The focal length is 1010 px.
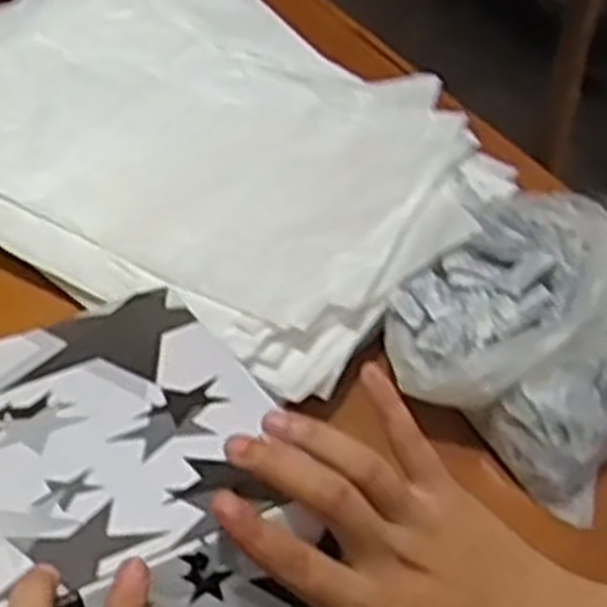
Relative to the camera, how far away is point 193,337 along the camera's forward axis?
54.9 centimetres

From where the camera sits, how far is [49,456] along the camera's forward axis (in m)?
0.46

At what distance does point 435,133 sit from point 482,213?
0.10 metres

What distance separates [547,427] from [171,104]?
0.41 m

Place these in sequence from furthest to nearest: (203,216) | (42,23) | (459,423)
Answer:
(42,23) > (203,216) > (459,423)

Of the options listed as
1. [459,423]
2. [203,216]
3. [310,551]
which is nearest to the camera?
[310,551]

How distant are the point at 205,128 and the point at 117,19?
0.447 feet

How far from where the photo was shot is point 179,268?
0.71m

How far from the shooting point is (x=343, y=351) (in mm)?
671

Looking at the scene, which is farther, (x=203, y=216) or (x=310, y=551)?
(x=203, y=216)

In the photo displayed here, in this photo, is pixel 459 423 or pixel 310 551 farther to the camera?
pixel 459 423

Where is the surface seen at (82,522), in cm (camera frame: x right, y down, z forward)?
(-8.8, 8.8, 40.6)

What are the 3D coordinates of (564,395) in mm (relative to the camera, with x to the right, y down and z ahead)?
(157, 55, 617)

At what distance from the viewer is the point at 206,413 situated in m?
0.47

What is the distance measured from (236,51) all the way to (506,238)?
30.2 cm

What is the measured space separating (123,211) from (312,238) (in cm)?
14.8

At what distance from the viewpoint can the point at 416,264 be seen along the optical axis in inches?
27.82

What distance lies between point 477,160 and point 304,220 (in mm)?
152

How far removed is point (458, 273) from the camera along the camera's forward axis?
69.2 centimetres

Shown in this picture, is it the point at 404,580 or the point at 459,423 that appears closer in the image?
the point at 404,580

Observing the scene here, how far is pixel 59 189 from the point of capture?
0.76 m

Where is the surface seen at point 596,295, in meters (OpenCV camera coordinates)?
(0.183, -0.005, 0.638)

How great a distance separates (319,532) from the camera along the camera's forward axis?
1.268 feet
